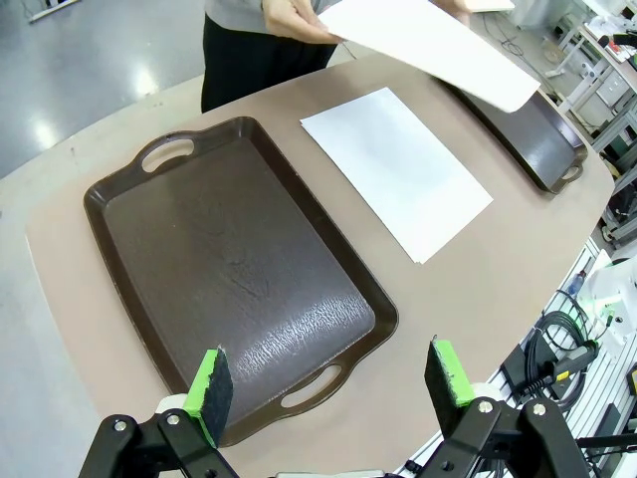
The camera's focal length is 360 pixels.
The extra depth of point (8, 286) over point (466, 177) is 0.511m.
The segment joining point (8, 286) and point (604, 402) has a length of 2.103m.
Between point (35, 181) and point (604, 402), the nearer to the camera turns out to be point (604, 402).
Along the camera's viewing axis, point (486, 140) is 0.654m out.
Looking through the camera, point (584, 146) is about 0.698m away.
